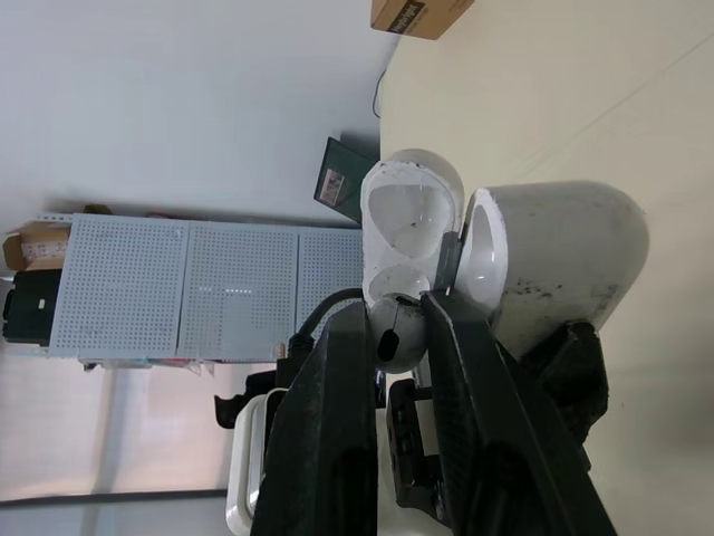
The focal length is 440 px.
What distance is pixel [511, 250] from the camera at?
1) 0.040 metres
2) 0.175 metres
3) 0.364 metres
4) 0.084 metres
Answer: 4)
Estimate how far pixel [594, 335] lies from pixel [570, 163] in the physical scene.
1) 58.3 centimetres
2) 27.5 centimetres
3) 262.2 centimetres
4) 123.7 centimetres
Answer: 2)
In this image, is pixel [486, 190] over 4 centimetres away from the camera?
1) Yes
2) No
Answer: 1)
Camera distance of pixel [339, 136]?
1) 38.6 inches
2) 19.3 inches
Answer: 1)
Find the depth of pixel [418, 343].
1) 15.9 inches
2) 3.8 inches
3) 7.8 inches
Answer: 2)
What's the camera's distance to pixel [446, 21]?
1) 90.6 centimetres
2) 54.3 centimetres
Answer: 2)
